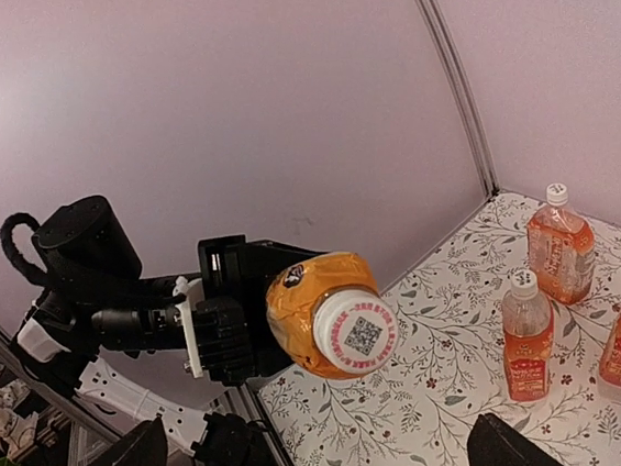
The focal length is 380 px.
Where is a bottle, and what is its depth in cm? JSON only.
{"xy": [561, 239], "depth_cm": 45.5}
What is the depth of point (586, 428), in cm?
35.2
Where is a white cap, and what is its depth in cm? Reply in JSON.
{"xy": [356, 326], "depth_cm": 12.9}
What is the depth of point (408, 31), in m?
0.642
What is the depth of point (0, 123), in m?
0.407
